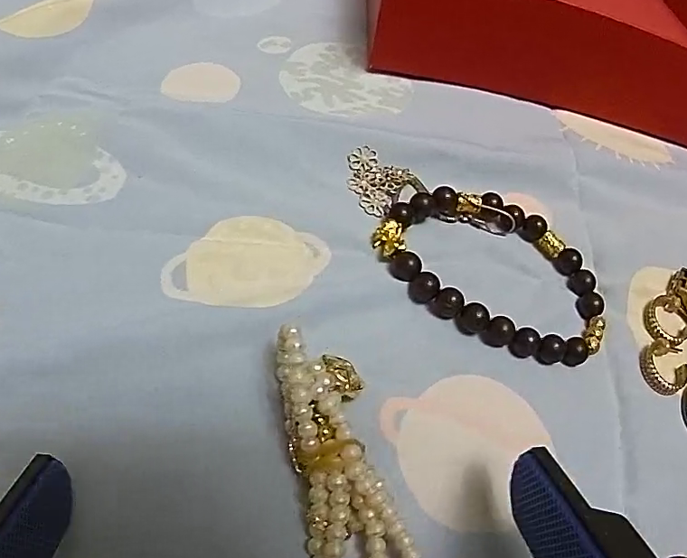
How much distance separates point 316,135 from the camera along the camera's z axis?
187 mm

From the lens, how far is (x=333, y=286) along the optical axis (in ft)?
0.50

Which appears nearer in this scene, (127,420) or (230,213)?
(127,420)

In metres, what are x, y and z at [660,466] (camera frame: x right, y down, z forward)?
(0.091, 0.051, 0.135)

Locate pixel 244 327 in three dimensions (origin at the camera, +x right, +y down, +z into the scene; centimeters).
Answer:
(-2.5, 1.2, 14.0)

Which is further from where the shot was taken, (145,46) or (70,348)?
(145,46)

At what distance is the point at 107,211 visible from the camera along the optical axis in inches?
6.11

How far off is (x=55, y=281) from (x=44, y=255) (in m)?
0.01

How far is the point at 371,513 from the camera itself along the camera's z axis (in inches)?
4.46

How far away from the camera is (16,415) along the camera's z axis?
115 millimetres

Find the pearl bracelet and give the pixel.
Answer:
(345, 485)

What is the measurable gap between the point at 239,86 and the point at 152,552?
0.16 m

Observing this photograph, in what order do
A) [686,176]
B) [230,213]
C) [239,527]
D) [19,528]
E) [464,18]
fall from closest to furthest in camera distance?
[19,528] → [239,527] → [230,213] → [464,18] → [686,176]

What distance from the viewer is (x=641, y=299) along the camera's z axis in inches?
6.61

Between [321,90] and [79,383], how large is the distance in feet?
0.45

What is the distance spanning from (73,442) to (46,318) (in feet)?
0.12

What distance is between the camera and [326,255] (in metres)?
0.16

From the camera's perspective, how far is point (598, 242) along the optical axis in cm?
17.9
